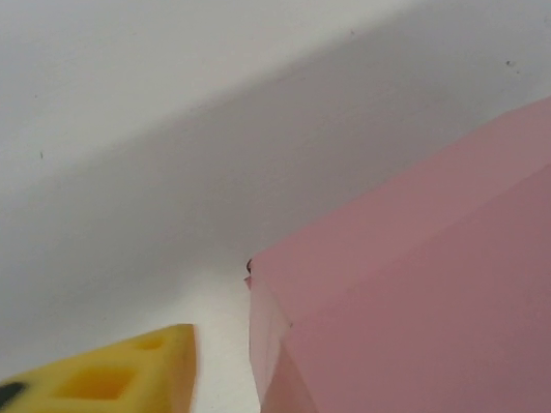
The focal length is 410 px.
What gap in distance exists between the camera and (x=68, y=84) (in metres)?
0.230

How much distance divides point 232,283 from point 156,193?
63 mm

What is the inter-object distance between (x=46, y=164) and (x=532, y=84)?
11.13 inches

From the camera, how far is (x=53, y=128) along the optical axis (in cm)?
22.4

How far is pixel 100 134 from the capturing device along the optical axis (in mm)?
224

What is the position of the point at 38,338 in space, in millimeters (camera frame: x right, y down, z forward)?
(-117, 66, 201)

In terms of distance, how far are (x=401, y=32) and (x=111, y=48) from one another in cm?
17.4

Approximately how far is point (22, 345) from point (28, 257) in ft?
0.142

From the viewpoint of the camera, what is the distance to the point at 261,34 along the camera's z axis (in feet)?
0.784

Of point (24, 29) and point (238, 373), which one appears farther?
point (24, 29)

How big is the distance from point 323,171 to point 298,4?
107 mm

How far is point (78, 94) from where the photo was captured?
22.9 cm

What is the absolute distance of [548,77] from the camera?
9.36 inches

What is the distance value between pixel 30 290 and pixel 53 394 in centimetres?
17.0

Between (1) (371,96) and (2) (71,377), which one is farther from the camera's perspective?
(1) (371,96)

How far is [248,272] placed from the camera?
0.209 meters

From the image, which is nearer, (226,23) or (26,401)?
(26,401)

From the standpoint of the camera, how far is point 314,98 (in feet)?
0.759

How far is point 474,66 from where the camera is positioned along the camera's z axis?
9.37 inches

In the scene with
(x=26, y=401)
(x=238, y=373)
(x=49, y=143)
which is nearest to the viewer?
(x=26, y=401)

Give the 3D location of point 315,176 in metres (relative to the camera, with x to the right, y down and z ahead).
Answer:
(0.022, -0.016, 0.222)

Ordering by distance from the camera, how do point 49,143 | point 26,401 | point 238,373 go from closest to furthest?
point 26,401, point 238,373, point 49,143

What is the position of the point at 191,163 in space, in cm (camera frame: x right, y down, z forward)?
(-4.6, -2.4, 22.2)
